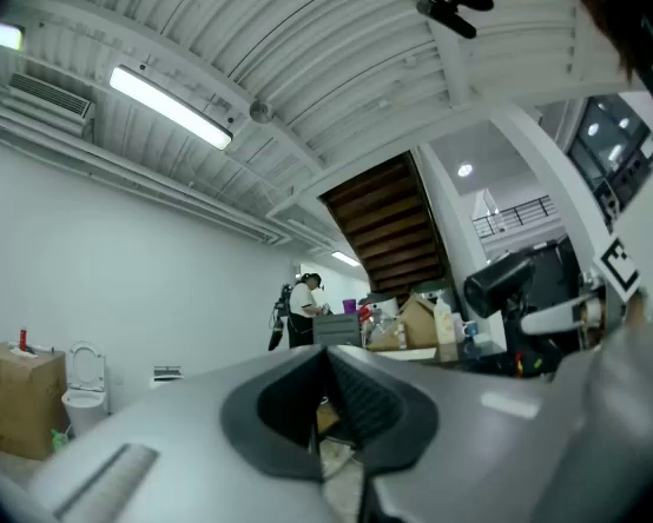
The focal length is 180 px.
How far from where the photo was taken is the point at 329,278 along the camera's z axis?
180.73 inches

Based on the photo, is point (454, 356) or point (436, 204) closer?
point (454, 356)

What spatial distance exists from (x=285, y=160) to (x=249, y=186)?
67.2 centimetres

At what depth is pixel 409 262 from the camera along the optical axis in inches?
119.77

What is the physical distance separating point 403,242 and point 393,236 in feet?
0.625

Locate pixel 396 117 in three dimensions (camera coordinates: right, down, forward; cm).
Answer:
(75.4, -152.6, 149.0)

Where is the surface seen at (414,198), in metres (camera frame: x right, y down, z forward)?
(1.197, -0.854, 2.194)

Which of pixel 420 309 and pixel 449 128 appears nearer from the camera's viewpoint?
pixel 420 309

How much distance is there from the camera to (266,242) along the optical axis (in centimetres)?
302.8

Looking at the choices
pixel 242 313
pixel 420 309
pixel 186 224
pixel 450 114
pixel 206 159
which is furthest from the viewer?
pixel 242 313

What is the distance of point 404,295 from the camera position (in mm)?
3218

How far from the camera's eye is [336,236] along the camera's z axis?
3622mm

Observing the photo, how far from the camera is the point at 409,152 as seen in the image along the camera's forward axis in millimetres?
1944

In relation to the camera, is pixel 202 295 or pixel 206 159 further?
pixel 202 295

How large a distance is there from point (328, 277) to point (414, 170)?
3.235 metres

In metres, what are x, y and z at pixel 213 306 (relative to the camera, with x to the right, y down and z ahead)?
(-1.491, 0.612, 2.072)

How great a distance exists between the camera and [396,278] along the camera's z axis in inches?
128.79

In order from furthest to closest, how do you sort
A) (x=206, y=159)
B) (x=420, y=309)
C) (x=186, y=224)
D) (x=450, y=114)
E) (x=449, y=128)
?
(x=186, y=224) > (x=206, y=159) > (x=449, y=128) > (x=450, y=114) > (x=420, y=309)

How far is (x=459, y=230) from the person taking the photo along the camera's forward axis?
1311 mm

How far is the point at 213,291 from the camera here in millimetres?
2128

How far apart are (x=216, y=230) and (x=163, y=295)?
1179 mm

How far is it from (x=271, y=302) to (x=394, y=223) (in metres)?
2.358

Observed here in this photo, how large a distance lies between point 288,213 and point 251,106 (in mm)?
1892
